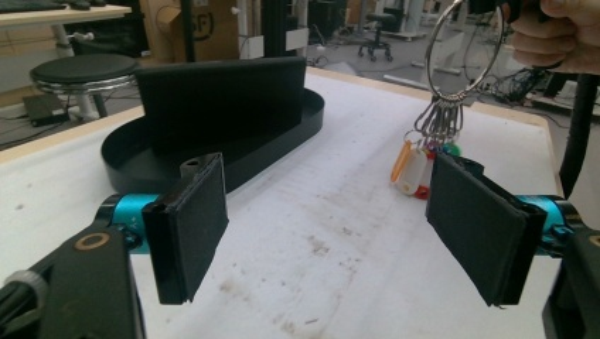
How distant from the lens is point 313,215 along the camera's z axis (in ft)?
0.887

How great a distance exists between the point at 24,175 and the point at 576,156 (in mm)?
579

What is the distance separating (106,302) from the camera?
0.049 m

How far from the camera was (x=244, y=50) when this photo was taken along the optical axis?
7.119ft

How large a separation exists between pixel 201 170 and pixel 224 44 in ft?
8.617

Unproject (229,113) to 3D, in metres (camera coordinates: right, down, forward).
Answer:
(-0.080, -0.063, 0.356)

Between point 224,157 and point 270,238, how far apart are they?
0.136m

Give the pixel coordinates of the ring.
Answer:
(467, 48)

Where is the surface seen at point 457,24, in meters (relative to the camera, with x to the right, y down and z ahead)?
(1.511, -1.366, 2.887)

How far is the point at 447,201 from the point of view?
0.095 metres

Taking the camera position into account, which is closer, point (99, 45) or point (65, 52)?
point (65, 52)

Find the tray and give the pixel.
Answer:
(133, 160)

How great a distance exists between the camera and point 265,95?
36.6 centimetres

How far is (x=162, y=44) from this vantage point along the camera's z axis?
8.093 ft

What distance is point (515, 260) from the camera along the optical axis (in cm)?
6.8

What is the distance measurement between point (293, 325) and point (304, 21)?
9.543 feet

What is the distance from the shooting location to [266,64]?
1.137 ft

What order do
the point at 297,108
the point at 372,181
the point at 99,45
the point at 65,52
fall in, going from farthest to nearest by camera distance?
1. the point at 99,45
2. the point at 65,52
3. the point at 297,108
4. the point at 372,181
